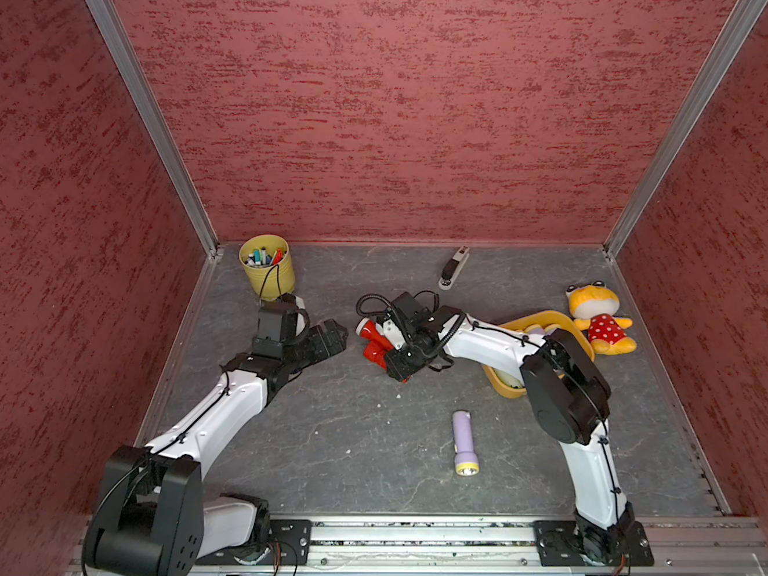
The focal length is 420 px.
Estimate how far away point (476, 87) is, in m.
0.899
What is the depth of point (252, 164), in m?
1.057
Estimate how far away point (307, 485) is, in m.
0.821
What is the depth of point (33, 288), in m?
0.653
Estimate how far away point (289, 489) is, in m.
0.819
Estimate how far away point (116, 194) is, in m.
0.845
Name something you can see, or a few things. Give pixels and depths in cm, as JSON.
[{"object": "purple flashlight front", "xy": [466, 462], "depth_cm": 81.8}, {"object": "black beige stapler", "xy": [452, 268], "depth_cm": 111.7}, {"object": "aluminium front rail", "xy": [338, 542], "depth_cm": 76.6}]
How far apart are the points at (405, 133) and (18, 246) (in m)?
0.745
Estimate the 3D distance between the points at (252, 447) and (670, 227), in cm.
109.0
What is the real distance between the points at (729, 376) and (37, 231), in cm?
127.5
